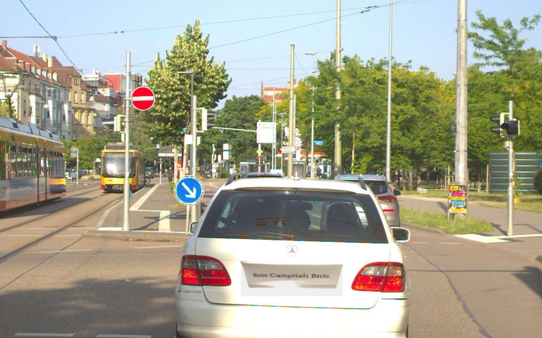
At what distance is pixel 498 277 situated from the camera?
20.9 meters

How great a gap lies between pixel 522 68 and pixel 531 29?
1.78 meters

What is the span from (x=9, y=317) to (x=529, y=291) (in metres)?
8.06

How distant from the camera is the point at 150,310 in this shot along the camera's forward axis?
1441 centimetres

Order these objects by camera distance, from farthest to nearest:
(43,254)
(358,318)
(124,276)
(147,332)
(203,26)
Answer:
(203,26), (43,254), (124,276), (147,332), (358,318)

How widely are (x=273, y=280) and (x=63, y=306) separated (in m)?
5.97

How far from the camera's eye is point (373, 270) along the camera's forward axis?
29.7 ft

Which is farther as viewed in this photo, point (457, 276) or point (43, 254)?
point (43, 254)

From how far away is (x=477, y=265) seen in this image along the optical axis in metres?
24.0

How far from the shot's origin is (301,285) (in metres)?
9.14

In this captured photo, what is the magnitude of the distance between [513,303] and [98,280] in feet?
18.3

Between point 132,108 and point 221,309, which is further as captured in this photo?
point 132,108

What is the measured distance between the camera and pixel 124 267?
2067 centimetres

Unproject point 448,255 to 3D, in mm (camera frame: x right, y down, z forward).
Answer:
(3562, 1724, 26736)

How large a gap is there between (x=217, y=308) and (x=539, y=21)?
52.8 m

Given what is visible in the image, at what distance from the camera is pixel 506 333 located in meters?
13.2

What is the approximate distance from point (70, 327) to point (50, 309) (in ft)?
5.07

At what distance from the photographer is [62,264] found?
2118 centimetres

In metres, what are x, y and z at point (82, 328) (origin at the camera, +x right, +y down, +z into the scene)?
(-1.79, 1.51, 12.60)

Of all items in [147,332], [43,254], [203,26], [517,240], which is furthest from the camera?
[203,26]

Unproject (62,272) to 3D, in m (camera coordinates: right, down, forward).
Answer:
(-3.06, 1.51, 19.36)

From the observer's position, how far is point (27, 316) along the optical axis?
13.5m

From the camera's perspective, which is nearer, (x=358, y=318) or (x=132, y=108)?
(x=358, y=318)
